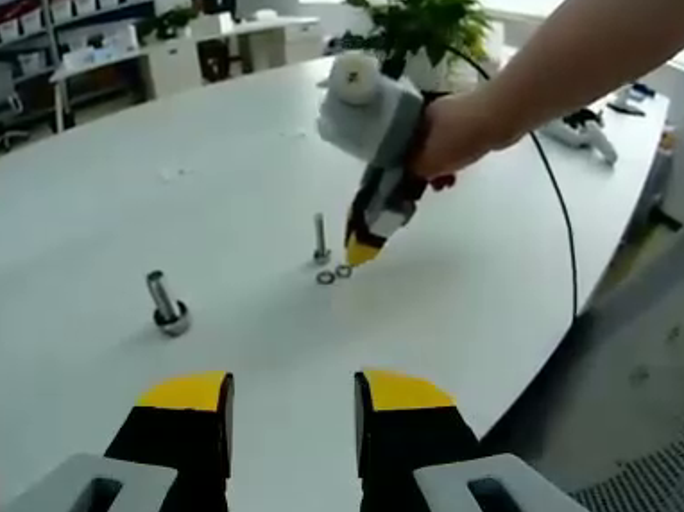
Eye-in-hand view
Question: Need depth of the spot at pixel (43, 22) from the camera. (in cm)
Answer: 306.1 cm or so.

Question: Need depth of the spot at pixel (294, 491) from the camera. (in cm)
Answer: 23.4 cm or so.

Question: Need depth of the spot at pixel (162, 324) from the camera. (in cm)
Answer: 33.2 cm or so.

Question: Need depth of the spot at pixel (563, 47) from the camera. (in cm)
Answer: 20.3 cm or so.

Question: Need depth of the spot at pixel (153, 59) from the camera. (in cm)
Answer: 238.1 cm or so.

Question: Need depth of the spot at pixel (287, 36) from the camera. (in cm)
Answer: 278.9 cm or so.

